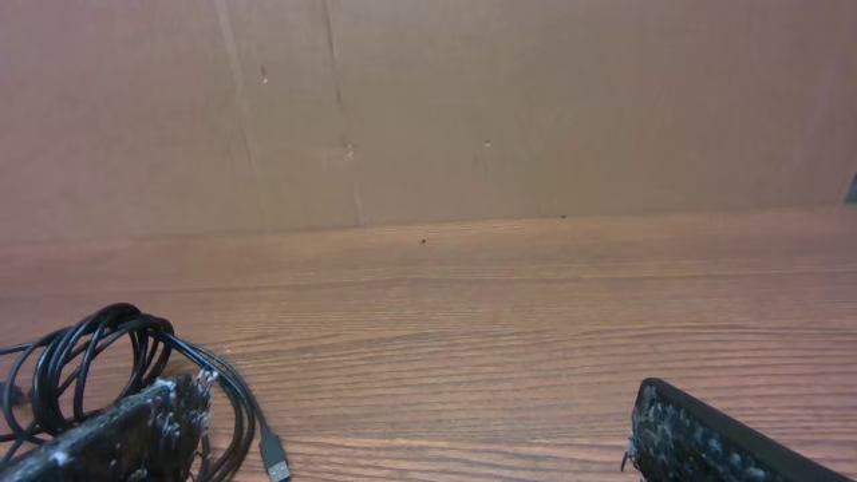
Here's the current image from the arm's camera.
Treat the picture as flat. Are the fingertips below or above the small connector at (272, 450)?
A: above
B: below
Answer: A
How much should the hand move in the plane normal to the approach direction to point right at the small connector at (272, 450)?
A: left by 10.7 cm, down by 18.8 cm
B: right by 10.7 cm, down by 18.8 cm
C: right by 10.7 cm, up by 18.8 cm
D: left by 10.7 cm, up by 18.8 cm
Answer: A
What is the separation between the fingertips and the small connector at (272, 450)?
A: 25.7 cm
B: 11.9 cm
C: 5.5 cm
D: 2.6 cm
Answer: A
